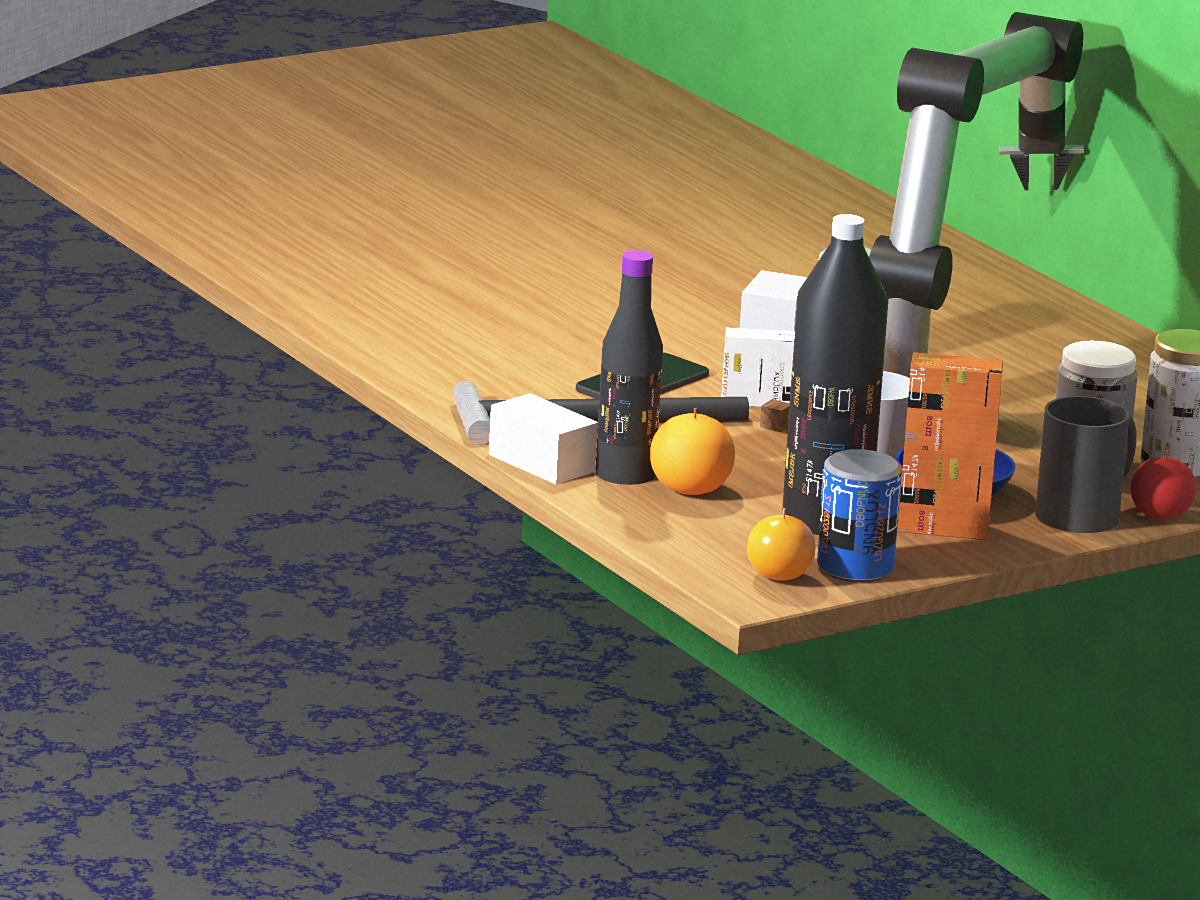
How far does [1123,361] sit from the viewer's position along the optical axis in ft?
16.149

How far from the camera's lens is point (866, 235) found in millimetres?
5623

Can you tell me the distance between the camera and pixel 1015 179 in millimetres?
5548

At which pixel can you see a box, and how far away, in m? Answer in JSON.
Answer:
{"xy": [758, 365], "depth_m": 5.087}

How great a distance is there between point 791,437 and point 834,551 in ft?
0.502

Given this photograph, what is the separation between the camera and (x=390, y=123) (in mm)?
5913

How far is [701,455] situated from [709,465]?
0.013 meters

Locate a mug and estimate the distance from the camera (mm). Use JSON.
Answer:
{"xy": [1084, 463], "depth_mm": 4805}

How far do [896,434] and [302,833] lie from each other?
3.760ft

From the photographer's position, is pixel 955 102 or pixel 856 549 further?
pixel 955 102

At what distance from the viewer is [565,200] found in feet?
18.644

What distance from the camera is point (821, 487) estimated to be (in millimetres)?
4774

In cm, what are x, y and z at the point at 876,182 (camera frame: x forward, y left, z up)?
(578.1, -32.5, 31.4)

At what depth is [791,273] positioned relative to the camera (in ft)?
18.013

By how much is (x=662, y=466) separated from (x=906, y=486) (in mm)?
243

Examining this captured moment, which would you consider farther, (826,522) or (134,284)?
(134,284)

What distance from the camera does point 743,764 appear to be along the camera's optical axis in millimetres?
6009

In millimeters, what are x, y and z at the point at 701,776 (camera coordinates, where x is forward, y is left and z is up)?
(5972, -123, -396)
